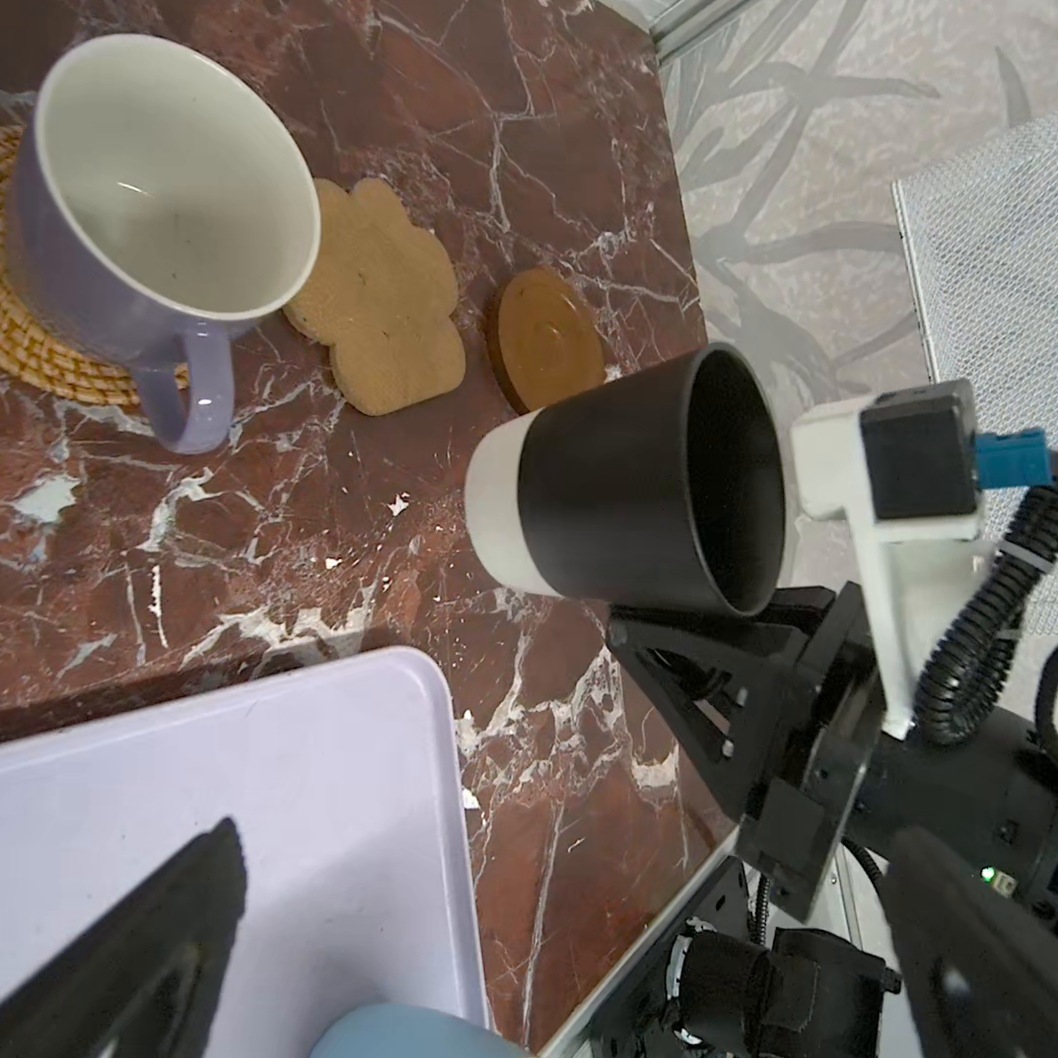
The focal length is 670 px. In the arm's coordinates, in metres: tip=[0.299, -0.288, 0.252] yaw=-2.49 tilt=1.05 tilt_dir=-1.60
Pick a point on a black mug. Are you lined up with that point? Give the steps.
Black mug: pixel (627, 500)
Spot straight below the gripper: (81, 763)
Offset right in the image ≈ 0.091 m
Offset up in the image ≈ 0.078 m
Image right, in the arm's axes = (cos(yaw), sin(yaw)) = (cos(-2.49), sin(-2.49)) = (-0.795, -0.606)
Image up, in the arm's axes = (-sin(yaw), cos(yaw)) = (0.606, -0.795)
Move = offset right * image right + offset up * image up = 0.091 * (-0.795, -0.606) + 0.078 * (0.606, -0.795) = (-0.025, -0.117) m
New position = tip + move = (0.299, -0.288) + (-0.025, -0.117) = (0.274, -0.405) m
Length of the move = sqrt((-0.025)^2 + (-0.117)^2) = 0.120 m
Lined up (within 0.02 m)? 0.120 >= 0.02, so no
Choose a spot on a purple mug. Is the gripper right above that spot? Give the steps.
Purple mug: pixel (152, 207)
Spot straight below the gripper: (81, 763)
Offset right in the image ≈ -0.013 m (measured parallel to the ground, though from here the point appears right of the landing spot)
Offset up in the image ≈ 0.210 m
Image right, in the arm's axes = (cos(yaw), sin(yaw)) = (cos(-2.49), sin(-2.49)) = (-0.795, -0.606)
Image up, in the arm's axes = (-sin(yaw), cos(yaw)) = (0.606, -0.795)
Move = offset right * image right + offset up * image up = -0.013 * (-0.795, -0.606) + 0.210 * (0.606, -0.795) = (0.138, -0.159) m
New position = tip + move = (0.299, -0.288) + (0.138, -0.159) = (0.437, -0.447) m
Length of the move = sqrt(0.138^2 + (-0.159)^2) = 0.211 m
Lined up (within 0.02 m)? 0.211 >= 0.02, so no
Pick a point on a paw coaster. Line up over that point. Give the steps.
Paw coaster: pixel (381, 316)
Spot straight below the gripper: (81, 763)
Offset right in the image ≈ 0.105 m
Offset up in the image ≈ 0.212 m
Image right, in the arm's axes = (cos(yaw), sin(yaw)) = (cos(-2.49), sin(-2.49)) = (-0.795, -0.606)
Image up, in the arm's axes = (-sin(yaw), cos(yaw)) = (0.606, -0.795)
Move = offset right * image right + offset up * image up = 0.105 * (-0.795, -0.606) + 0.212 * (0.606, -0.795) = (0.045, -0.232) m
New position = tip + move = (0.299, -0.288) + (0.045, -0.232) = (0.344, -0.520) m
Length of the move = sqrt(0.045^2 + (-0.232)^2) = 0.236 m
Already lined up (within 0.02 m)? 0.236 >= 0.02, so no
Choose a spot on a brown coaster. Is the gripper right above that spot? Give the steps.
Brown coaster: pixel (546, 340)
Spot straight below the gripper: (81, 763)
Offset right in the image ≈ 0.234 m
Offset up in the image ≈ 0.246 m
Image right, in the arm's axes = (cos(yaw), sin(yaw)) = (cos(-2.49), sin(-2.49)) = (-0.795, -0.606)
Image up, in the arm's axes = (-sin(yaw), cos(yaw)) = (0.606, -0.795)
Move = offset right * image right + offset up * image up = 0.234 * (-0.795, -0.606) + 0.246 * (0.606, -0.795) = (-0.037, -0.337) m
New position = tip + move = (0.299, -0.288) + (-0.037, -0.337) = (0.262, -0.625) m
Length of the move = sqrt((-0.037)^2 + (-0.337)^2) = 0.339 m
Lined up (within 0.02 m)? 0.339 >= 0.02, so no
